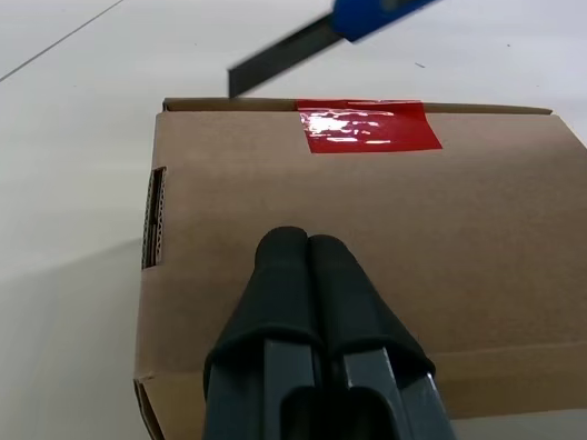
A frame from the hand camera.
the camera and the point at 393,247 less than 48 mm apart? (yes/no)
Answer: No
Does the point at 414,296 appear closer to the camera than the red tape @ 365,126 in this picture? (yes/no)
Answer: Yes
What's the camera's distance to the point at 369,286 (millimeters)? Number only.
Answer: 75
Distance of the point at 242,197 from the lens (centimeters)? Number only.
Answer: 12.1
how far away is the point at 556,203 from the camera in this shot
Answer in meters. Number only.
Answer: 0.132
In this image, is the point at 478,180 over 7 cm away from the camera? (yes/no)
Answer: Yes
